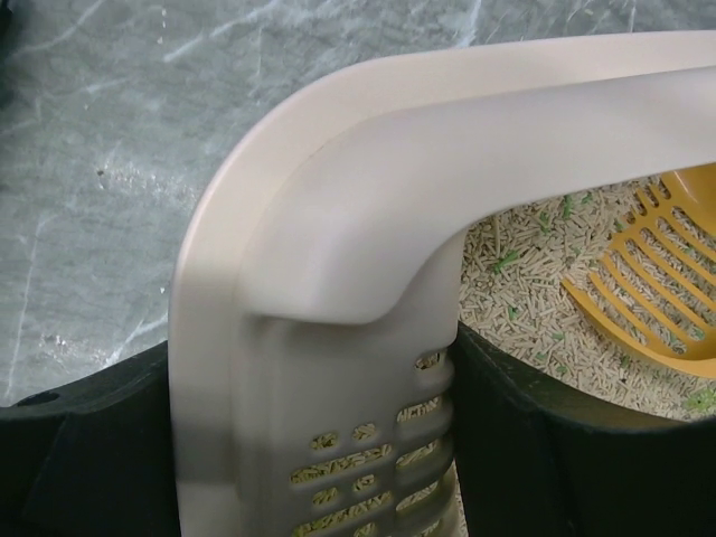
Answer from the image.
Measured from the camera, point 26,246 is 227mm away.
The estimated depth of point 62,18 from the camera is 230mm.
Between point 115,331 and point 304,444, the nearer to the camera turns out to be point 304,444.
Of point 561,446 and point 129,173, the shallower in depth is point 561,446.
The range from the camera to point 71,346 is 230mm.
